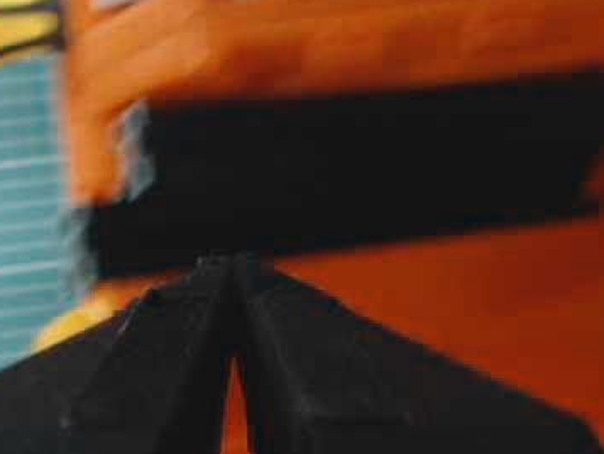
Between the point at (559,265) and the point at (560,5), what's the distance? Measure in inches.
The vector from the point at (559,265) to the point at (560,5) has a length of 3 inches.

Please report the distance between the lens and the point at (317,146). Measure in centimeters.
Measured from the camera, the point at (317,146) is 26 centimeters away.

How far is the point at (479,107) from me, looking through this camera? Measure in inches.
Along the camera's viewing axis, the point at (479,107) is 11 inches out.

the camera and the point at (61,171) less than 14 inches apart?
no

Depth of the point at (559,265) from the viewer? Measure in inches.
The distance from the camera to the point at (559,265) is 12 inches.

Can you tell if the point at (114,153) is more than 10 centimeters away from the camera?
yes

